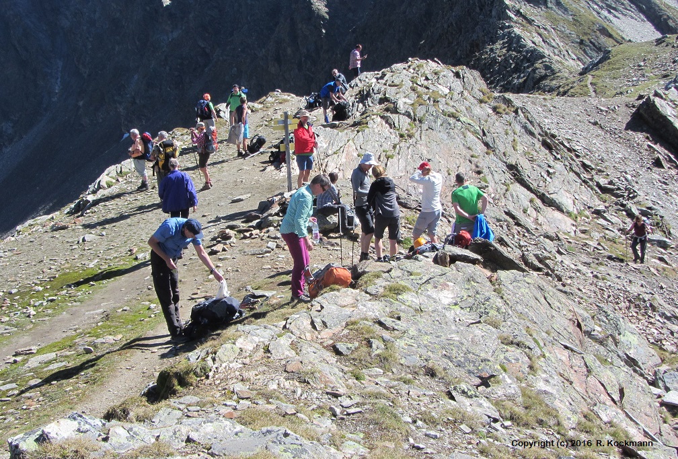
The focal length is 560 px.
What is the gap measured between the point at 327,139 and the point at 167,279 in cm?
1041

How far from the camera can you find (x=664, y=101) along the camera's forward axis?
111 feet

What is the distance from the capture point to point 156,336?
8672mm

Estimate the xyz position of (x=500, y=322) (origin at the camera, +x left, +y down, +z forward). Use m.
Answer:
(-2.38, 1.38, 8.28)

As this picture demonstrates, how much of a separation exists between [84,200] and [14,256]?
14.6 ft

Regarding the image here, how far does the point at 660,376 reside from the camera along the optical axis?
10.9m

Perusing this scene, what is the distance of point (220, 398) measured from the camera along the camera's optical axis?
5590 mm

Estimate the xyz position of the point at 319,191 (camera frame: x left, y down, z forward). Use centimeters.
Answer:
(28, -55, 813)

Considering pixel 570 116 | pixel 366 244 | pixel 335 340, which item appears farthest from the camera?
pixel 570 116

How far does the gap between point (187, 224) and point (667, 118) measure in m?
32.8

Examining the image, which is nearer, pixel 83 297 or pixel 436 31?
pixel 83 297

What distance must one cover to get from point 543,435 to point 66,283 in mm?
10338

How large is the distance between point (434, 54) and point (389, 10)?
61.7 feet

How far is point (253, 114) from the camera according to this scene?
28906 mm

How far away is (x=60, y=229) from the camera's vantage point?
17.3m

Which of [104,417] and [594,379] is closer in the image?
[104,417]

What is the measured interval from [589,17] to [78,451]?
7712 centimetres

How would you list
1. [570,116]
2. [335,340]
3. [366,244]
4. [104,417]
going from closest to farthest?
[104,417]
[335,340]
[366,244]
[570,116]

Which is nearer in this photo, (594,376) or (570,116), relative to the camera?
(594,376)

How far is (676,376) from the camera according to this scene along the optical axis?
1094 cm

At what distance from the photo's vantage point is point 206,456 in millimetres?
4445

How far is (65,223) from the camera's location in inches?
705

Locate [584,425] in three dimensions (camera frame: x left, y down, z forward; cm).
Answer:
(-280, 223, 638)
